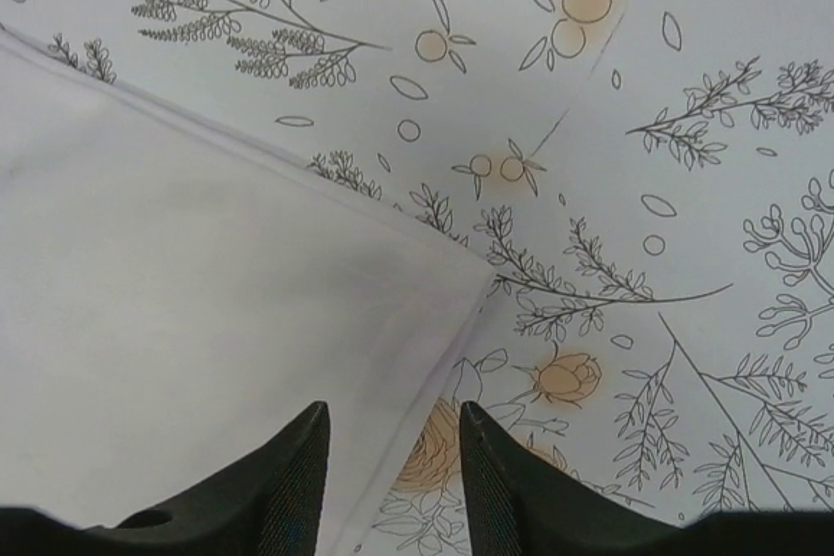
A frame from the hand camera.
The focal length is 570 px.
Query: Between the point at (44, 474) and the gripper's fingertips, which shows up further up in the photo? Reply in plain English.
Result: In the photo, the gripper's fingertips appear further up.
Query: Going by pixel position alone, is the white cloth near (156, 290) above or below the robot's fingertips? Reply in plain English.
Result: In the image, the white cloth near (156, 290) is above the robot's fingertips.
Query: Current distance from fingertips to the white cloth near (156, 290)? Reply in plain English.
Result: The white cloth is 9.0 centimeters away.
